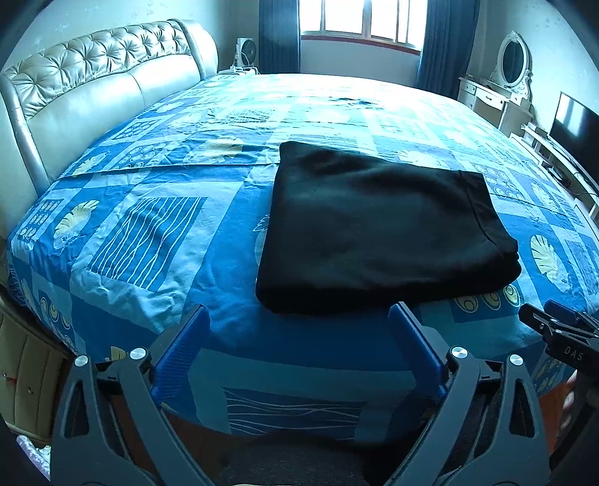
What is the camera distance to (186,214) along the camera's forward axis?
0.934ft

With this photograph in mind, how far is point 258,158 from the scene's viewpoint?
15.28 inches

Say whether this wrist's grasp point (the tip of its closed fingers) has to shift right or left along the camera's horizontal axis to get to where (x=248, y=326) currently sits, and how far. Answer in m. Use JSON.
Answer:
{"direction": "left", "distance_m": 0.044}

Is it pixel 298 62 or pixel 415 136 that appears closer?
pixel 415 136

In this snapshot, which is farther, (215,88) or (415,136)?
(215,88)

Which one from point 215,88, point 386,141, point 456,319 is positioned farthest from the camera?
point 215,88

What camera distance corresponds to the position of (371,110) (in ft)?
2.10

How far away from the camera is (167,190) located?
1.079 feet

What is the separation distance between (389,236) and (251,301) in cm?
14.1

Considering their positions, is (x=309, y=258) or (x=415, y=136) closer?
(x=309, y=258)

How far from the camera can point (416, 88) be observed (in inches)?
86.24

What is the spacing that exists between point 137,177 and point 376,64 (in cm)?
310.4

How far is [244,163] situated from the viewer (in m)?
0.38

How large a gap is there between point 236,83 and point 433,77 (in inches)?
101.83

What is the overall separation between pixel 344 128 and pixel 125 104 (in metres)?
0.93

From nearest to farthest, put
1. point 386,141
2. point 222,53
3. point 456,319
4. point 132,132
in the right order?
point 456,319, point 386,141, point 132,132, point 222,53

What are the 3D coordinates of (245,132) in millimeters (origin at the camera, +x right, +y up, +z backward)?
(-125, 255, -482)

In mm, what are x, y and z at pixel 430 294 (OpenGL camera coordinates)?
(119, -47, -182)

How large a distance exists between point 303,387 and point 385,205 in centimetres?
19.6

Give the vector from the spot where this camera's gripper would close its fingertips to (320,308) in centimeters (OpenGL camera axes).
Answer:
(1.7, -1.9, -5.2)

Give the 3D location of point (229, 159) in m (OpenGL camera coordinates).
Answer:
(-0.129, 0.152, -0.391)

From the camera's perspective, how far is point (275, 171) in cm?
35.2

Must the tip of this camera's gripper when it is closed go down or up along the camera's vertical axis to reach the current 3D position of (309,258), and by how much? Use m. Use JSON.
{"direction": "up", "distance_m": 0.021}

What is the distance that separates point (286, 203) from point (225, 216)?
0.09m

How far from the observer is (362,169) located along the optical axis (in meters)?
0.27

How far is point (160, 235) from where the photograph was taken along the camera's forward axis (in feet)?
0.85

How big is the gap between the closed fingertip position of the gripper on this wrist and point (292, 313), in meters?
0.07
